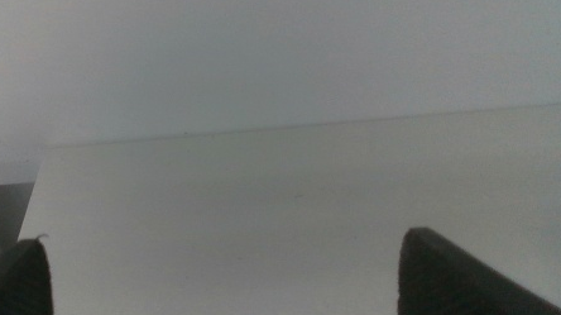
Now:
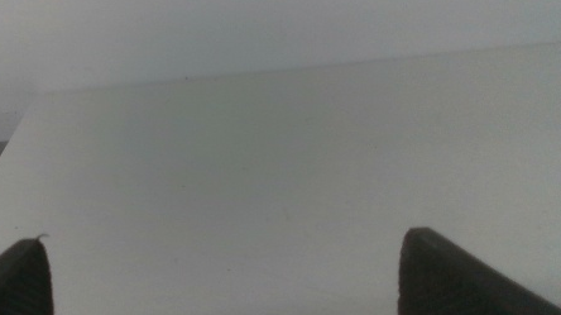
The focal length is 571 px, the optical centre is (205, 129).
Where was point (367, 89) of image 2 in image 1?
[354, 160]
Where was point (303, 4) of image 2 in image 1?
[299, 77]
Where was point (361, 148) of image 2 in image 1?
[347, 238]
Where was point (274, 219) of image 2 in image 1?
out of view
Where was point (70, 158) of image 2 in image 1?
[90, 237]
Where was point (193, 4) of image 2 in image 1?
[197, 76]
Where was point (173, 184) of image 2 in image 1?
[183, 274]
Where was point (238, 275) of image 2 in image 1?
out of view
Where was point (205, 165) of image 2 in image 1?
[210, 251]
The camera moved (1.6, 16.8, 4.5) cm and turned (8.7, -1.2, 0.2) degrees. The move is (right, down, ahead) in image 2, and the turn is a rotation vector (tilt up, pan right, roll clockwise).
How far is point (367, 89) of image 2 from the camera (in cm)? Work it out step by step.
Match in image 1: (354, 160)
Lens distortion: small
Without the rotation = (354, 160) rotated by (-8.7, 1.2, -0.2) degrees = (370, 248)
Parallax in y = 248 − 89 = 159 px
Pixels from centre = 248 − 129 = 119 px
Depth = (focal length × move down − pixels from centre × move ahead) / parallax = (571 × 16.8 − 119 × 4.5) / 159 = (9592.8 − 535.5) / 159 = 9057.3 / 159 = 57.0 cm
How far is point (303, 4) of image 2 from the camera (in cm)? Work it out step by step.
Match in image 1: (299, 77)
Lens distortion: small
Without the rotation = (299, 77) rotated by (-8.7, 1.2, -0.2) degrees = (311, 164)
Parallax in y = 164 − 4 = 160 px
Pixels from centre = 164 − 129 = 35 px
Depth = (focal length × move down − pixels from centre × move ahead) / parallax = (571 × 16.8 − 35 × 4.5) / 160 = (9592.8 − 157.5) / 160 = 9435.3 / 160 = 59.0 cm
